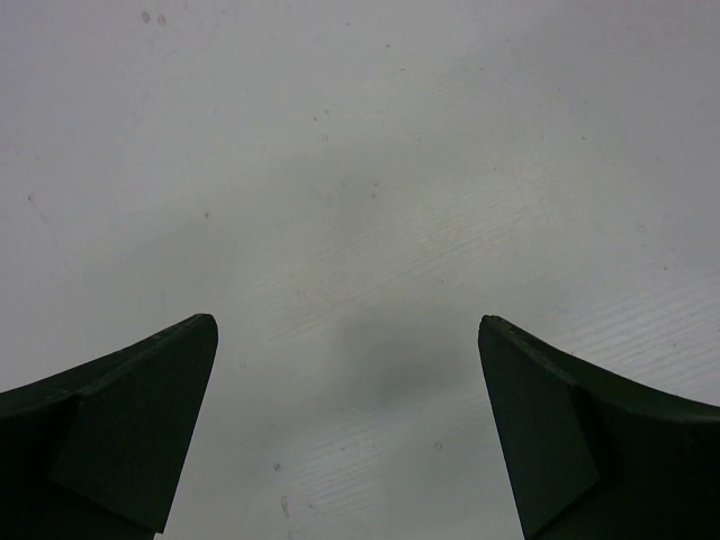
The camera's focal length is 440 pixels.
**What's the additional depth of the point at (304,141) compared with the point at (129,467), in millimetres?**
Approximately 162mm.

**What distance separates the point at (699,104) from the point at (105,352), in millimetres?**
Approximately 365mm.

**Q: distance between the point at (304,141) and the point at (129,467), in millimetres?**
Approximately 203mm.

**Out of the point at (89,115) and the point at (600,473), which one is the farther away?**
The point at (89,115).

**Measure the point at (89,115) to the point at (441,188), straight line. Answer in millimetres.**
Approximately 228mm.

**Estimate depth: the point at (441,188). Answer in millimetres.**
Approximately 246mm.

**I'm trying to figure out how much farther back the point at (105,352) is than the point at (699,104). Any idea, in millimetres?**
Approximately 36mm.

